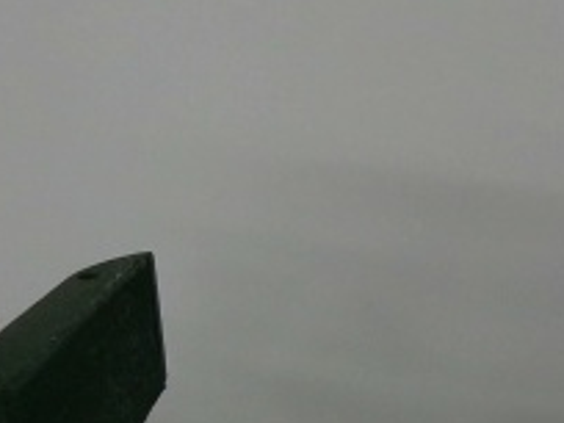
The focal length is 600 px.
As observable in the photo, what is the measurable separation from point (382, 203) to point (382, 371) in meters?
0.047

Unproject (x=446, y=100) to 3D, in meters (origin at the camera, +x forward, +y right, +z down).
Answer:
(0.175, 0.049, -0.033)

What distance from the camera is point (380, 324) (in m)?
0.129

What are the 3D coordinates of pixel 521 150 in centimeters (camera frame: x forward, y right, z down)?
(15.8, 6.6, -1.7)

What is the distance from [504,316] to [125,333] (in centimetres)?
8.2

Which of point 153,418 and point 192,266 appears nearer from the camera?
point 153,418

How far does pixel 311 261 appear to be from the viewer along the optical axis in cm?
14.2

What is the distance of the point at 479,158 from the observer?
15.8cm

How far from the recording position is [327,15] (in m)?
0.210

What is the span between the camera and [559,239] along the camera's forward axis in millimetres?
138

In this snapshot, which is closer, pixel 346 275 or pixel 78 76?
pixel 346 275

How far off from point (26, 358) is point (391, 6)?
0.181m

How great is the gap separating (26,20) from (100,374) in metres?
0.183

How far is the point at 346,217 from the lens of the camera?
0.150 metres

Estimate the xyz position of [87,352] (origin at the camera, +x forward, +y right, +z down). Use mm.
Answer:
(73, -22, 17)

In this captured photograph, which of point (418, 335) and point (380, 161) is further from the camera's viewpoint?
point (380, 161)

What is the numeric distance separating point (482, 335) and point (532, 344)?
1.1 centimetres

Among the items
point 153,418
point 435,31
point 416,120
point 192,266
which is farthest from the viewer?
point 435,31

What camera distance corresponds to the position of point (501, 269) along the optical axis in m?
0.134

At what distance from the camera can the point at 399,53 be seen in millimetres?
192

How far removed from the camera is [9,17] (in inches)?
8.93

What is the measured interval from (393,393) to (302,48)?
122 millimetres

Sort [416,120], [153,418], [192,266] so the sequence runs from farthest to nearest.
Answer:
[416,120], [192,266], [153,418]
